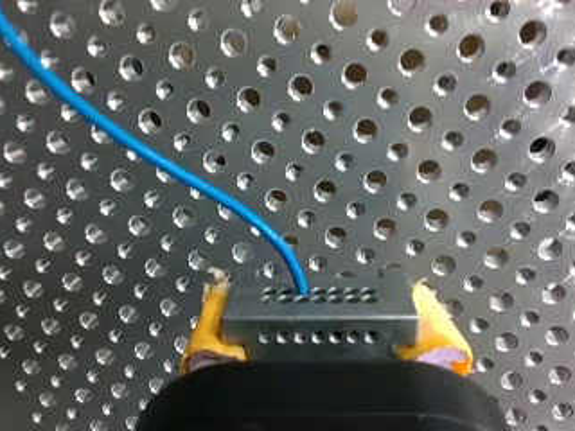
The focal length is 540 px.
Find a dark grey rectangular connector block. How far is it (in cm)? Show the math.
Pixel: (345, 324)
Opposite edges: (222, 321), (416, 313)
Size in pixels = √((416 − 222)² + (321 − 313)²) = 194 px
Actual size ≈ 4.0 cm
Distance = focal length × actual size ÷ size in pixels = 540 × 4.0 ÷ 194 = 11.1 cm
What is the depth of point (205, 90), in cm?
20.2
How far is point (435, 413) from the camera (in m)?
0.078
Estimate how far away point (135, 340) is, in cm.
25.1
